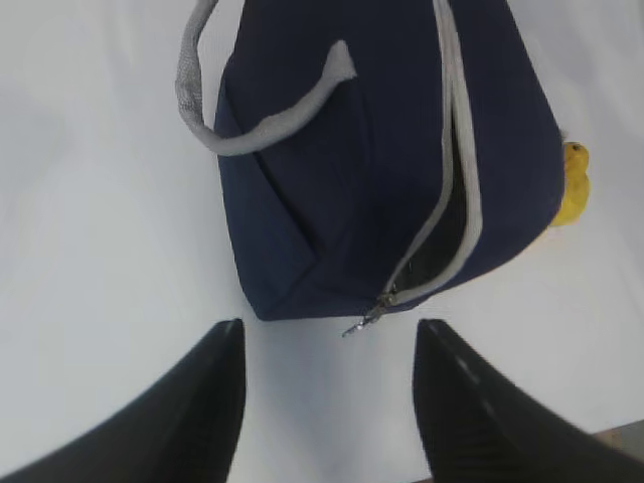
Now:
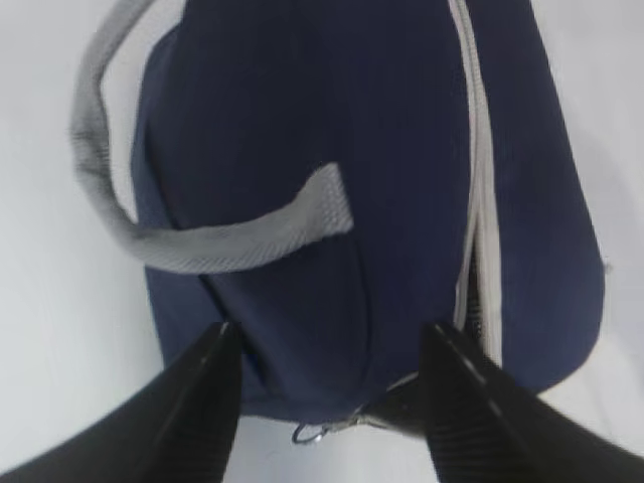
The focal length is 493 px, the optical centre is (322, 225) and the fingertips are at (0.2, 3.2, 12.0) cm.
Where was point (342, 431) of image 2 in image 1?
[378, 321]
